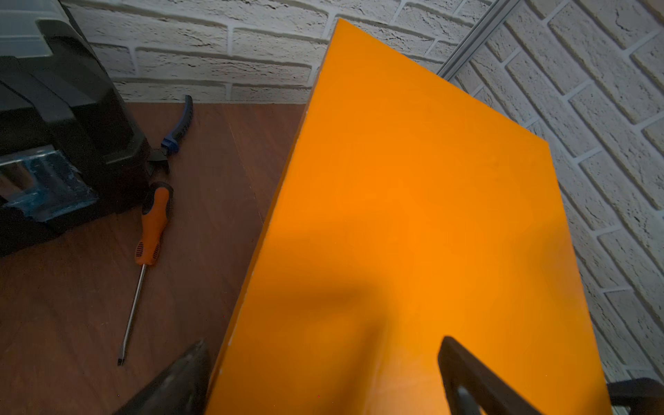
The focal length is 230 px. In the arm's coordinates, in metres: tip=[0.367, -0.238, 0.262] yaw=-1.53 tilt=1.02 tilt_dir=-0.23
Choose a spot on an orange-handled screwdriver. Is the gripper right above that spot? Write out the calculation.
Orange-handled screwdriver: at (150, 230)
Going straight down, the gripper lands at: (315, 343)
Error right in the image ≈ -0.138 m
Error up in the image ≈ 0.116 m
Image right, in the arm's axes = (cos(yaw), sin(yaw)) = (cos(-1.53), sin(-1.53)) = (0.041, -0.999)
Image up, in the arm's axes = (-sin(yaw), cos(yaw)) = (0.999, 0.041)
Move = error right * image right + error up * image up = -0.138 * (0.041, -0.999) + 0.116 * (0.999, 0.041) = (0.110, 0.143) m
New position = tip + move = (0.367, -0.238) + (0.110, 0.143) = (0.477, -0.095) m
Distance to move = sqrt(0.110^2 + 0.143^2) = 0.180 m
Lined up (within 0.02 m)? 0.180 >= 0.02, so no
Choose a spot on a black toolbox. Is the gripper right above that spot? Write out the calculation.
Black toolbox: at (54, 125)
Going straight down, the gripper lands at: (315, 343)
Error right in the image ≈ -0.173 m
Error up in the image ≈ 0.127 m
Image right, in the arm's axes = (cos(yaw), sin(yaw)) = (cos(-1.53), sin(-1.53)) = (0.041, -0.999)
Image up, in the arm's axes = (-sin(yaw), cos(yaw)) = (0.999, 0.041)
Move = error right * image right + error up * image up = -0.173 * (0.041, -0.999) + 0.127 * (0.999, 0.041) = (0.120, 0.178) m
New position = tip + move = (0.367, -0.238) + (0.120, 0.178) = (0.487, -0.060) m
Distance to move = sqrt(0.120^2 + 0.178^2) = 0.215 m
Lined up (within 0.02 m)? 0.215 >= 0.02, so no
